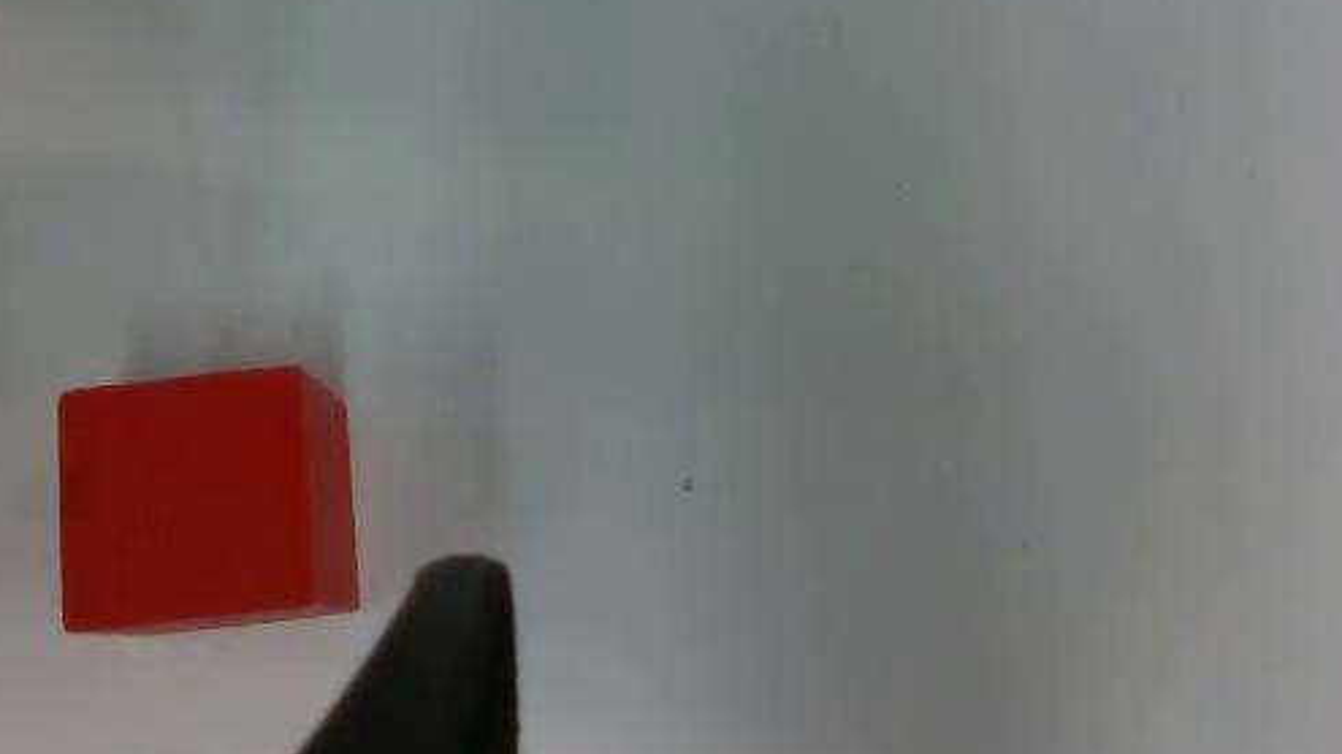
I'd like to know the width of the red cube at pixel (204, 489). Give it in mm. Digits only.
63
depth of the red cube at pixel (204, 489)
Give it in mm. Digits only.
329
